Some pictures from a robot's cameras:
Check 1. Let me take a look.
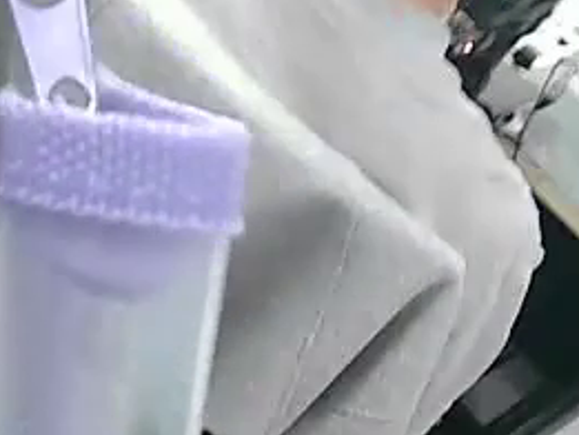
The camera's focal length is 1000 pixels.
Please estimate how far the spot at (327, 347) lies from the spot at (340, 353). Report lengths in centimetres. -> 1.0 cm.
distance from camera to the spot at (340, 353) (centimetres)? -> 62.1 cm.
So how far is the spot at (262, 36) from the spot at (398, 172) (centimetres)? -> 11.8 cm.
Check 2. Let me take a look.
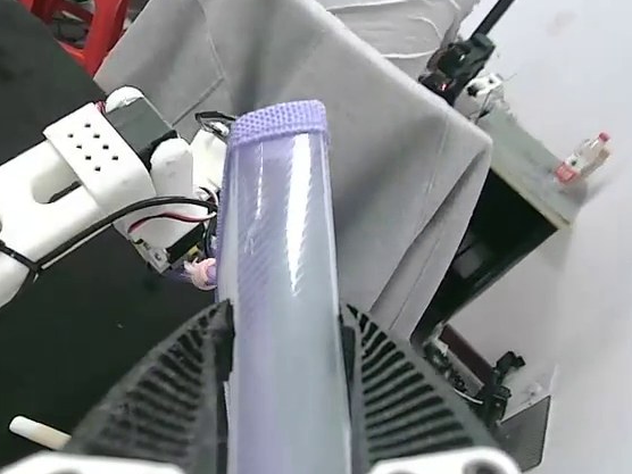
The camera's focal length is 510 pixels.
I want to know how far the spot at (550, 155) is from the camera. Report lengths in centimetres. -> 187.4 cm.
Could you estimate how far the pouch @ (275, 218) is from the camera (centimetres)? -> 13.9 cm.
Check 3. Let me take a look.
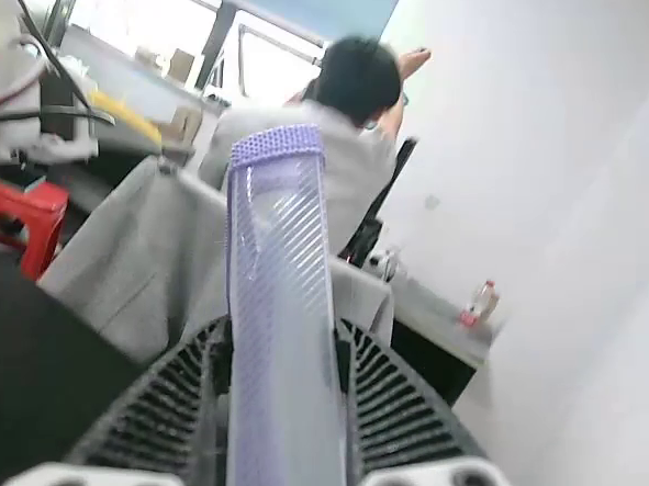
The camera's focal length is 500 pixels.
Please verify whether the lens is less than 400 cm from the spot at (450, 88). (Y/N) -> Y.
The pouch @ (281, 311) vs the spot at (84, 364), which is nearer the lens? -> The pouch @ (281, 311).
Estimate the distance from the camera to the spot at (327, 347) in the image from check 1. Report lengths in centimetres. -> 61.8 cm.
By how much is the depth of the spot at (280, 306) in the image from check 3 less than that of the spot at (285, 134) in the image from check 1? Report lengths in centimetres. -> 45.5 cm.
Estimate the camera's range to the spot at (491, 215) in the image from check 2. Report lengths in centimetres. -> 177.8 cm.
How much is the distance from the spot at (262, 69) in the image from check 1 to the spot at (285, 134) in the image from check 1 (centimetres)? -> 5.6 cm.
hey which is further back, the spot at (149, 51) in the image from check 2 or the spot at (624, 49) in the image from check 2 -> The spot at (624, 49) in the image from check 2.
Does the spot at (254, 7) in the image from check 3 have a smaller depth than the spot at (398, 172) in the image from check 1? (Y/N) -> N.
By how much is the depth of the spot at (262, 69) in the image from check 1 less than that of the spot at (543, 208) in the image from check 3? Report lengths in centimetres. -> 140.8 cm.
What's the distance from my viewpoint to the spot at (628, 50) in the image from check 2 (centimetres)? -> 166.5 cm.
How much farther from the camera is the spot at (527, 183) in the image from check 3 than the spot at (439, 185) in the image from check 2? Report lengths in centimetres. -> 143.7 cm.
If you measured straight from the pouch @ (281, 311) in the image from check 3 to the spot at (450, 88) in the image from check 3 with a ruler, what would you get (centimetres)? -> 214.0 cm.
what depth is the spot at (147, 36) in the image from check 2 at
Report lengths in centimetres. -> 65.9 cm.
